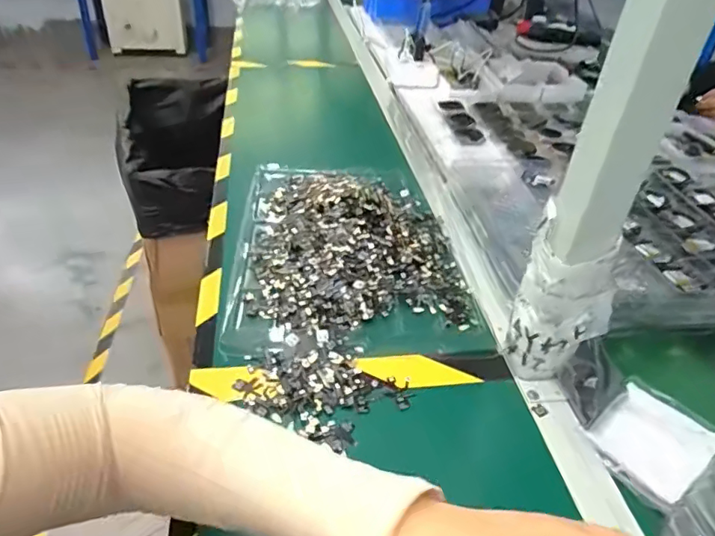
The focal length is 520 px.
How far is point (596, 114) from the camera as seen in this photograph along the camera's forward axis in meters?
0.374

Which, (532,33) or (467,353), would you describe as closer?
(467,353)

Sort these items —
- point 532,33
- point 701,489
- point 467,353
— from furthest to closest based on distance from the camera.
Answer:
point 532,33 → point 467,353 → point 701,489

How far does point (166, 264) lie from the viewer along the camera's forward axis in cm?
112.0

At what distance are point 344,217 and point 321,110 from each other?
3.104 feet

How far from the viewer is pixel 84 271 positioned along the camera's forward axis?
1822 mm

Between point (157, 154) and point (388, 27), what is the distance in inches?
33.86

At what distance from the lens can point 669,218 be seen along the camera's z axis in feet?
2.266

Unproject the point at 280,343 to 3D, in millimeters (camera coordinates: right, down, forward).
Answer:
(-75, 73, 499)

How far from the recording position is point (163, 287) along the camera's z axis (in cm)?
114.4

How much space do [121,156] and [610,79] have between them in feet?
3.422

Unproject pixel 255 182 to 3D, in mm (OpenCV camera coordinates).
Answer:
(-152, -126, 773)

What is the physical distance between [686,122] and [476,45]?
504 millimetres

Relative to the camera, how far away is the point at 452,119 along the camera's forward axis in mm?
971

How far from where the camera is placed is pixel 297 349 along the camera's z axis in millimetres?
495

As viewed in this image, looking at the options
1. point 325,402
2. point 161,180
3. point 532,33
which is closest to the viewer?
point 325,402

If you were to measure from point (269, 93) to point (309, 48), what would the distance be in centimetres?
58.5

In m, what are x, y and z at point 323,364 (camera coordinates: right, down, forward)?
(-0.032, 0.090, 0.485)

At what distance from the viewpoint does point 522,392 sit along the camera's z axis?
1.593 feet

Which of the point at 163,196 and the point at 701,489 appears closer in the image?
the point at 701,489

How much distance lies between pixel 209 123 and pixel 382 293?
47.62 inches

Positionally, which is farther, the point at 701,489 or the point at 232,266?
the point at 232,266

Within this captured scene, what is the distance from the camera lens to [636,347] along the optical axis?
59.2cm
